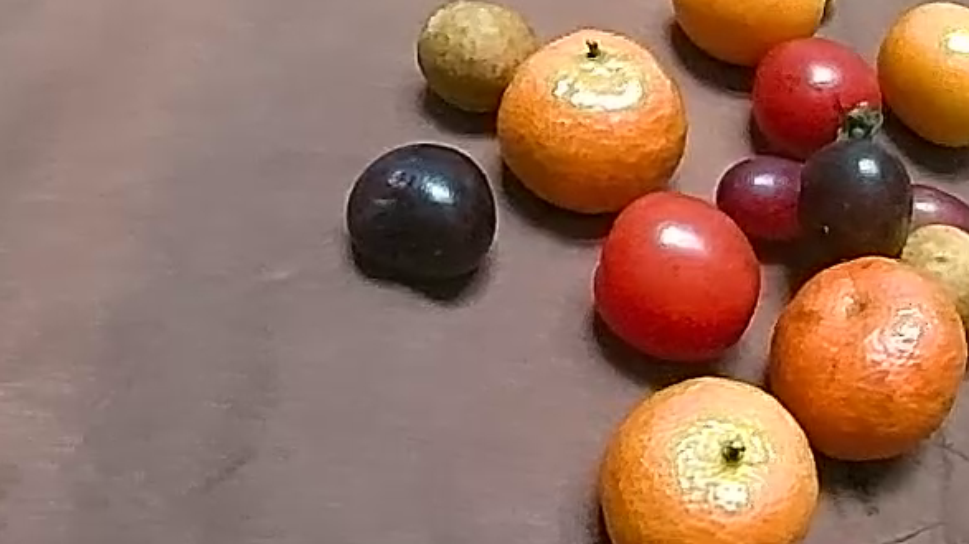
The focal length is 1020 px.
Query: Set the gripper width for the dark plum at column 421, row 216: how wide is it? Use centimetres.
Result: 3 centimetres.
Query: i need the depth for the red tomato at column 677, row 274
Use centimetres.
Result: 18 centimetres.
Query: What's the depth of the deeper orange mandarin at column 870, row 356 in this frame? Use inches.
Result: 6 inches.
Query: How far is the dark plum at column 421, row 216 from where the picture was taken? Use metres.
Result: 0.20 metres.
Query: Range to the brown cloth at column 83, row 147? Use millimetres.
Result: 236 millimetres.
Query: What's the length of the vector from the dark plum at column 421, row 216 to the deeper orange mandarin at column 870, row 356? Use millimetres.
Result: 89 millimetres.
